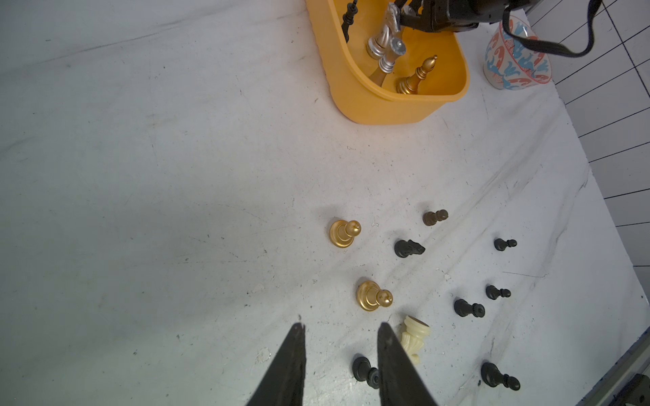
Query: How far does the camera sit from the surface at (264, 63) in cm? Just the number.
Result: 23.7
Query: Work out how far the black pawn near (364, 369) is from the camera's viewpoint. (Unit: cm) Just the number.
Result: 19.1
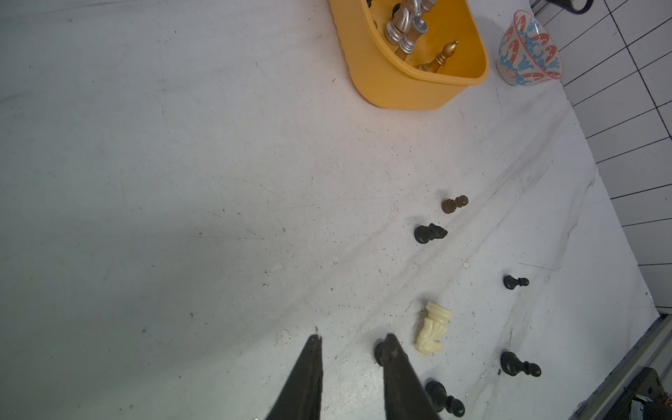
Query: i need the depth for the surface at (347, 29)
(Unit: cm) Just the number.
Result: 23.5
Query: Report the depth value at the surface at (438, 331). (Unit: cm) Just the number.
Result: 21.0
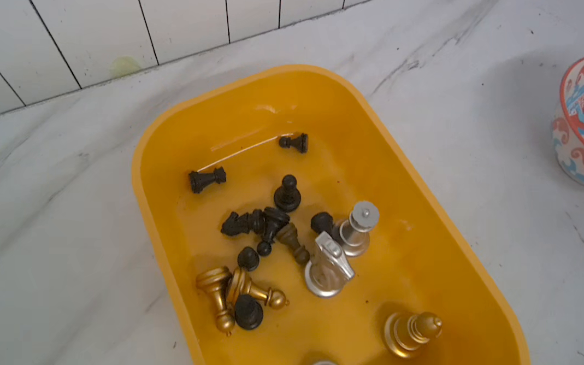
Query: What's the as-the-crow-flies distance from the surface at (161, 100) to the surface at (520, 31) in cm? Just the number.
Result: 35.6
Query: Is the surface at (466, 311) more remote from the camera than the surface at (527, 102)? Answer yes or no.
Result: No.
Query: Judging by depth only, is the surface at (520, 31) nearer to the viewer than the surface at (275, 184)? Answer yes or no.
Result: No.
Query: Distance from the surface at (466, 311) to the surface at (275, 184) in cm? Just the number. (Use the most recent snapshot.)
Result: 14.9
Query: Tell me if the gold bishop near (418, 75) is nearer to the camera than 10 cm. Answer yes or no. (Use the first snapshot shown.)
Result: No.
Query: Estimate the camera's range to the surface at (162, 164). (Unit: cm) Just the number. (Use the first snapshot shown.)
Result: 18.1
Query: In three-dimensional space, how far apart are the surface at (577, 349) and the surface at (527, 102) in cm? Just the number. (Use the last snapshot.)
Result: 19.6
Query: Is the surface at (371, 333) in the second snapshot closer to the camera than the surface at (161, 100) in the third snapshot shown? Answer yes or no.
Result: Yes.
